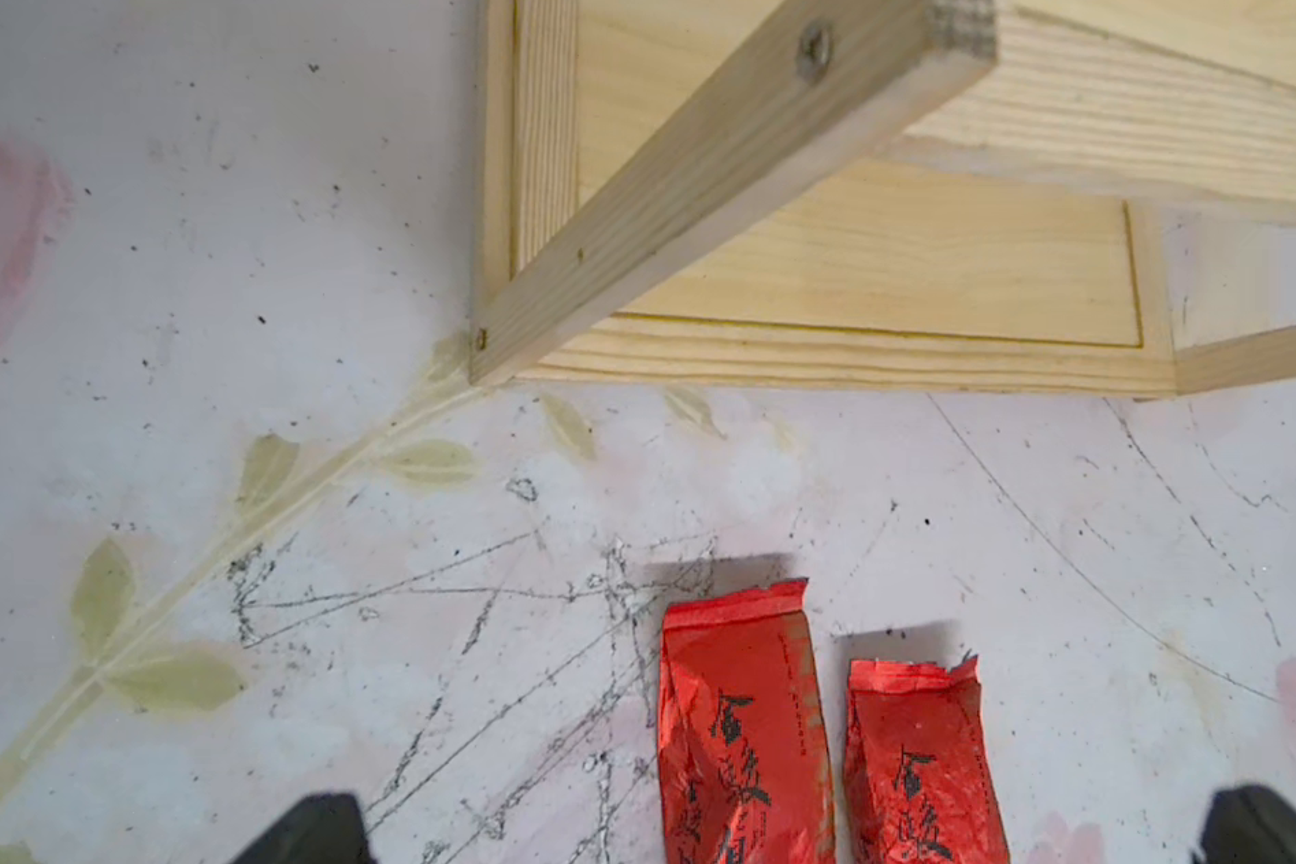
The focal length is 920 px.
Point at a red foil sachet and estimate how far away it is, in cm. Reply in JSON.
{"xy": [934, 860], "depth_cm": 30.0}
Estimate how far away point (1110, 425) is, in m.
0.42
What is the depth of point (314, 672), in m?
0.25
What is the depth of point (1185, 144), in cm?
13.4
